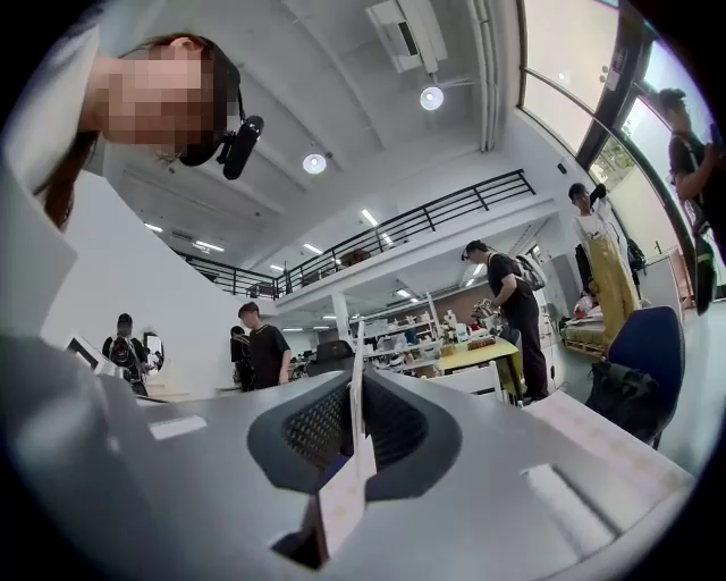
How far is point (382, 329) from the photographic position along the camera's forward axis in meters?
3.694

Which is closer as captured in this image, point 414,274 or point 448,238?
point 448,238

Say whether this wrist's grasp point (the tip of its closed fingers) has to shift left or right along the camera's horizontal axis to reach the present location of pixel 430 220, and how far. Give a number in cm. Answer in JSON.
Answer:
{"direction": "right", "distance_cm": 152.3}

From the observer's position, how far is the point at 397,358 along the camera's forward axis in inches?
132.81

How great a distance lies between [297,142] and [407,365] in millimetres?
6225

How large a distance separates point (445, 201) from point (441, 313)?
5.039 metres

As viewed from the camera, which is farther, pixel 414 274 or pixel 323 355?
pixel 414 274

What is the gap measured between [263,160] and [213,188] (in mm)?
1827

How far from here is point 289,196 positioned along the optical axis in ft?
17.255

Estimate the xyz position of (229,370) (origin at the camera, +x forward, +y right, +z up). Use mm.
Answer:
(2156, -2102, -1327)

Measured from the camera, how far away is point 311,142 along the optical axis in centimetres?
379.7

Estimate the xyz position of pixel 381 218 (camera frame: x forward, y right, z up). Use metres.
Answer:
(6.167, 0.732, 2.584)

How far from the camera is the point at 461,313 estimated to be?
263.84 inches

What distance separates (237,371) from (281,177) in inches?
210.07

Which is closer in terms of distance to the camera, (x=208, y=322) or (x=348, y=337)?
(x=208, y=322)

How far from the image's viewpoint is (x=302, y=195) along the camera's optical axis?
17.803ft

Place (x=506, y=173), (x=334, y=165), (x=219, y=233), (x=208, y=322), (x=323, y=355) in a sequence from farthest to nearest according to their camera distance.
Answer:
1. (x=219, y=233)
2. (x=334, y=165)
3. (x=506, y=173)
4. (x=208, y=322)
5. (x=323, y=355)

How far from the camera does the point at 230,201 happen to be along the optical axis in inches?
175.55

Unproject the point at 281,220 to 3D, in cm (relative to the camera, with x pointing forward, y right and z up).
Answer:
(583.8, -300.8, 248.4)

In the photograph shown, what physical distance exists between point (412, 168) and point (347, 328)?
4527 mm

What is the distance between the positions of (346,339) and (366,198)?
394.9 cm

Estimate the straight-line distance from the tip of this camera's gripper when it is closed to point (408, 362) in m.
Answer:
3.760

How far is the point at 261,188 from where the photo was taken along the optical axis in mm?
4628

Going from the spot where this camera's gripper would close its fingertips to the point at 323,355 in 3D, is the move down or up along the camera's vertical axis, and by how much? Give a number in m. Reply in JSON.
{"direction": "down", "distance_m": 0.558}

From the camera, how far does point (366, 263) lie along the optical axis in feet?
12.396

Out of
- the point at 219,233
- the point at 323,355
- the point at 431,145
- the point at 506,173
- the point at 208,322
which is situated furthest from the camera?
the point at 219,233

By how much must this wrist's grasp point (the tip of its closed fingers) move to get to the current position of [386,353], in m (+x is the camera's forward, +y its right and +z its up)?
(3.266, 0.501, -1.318)
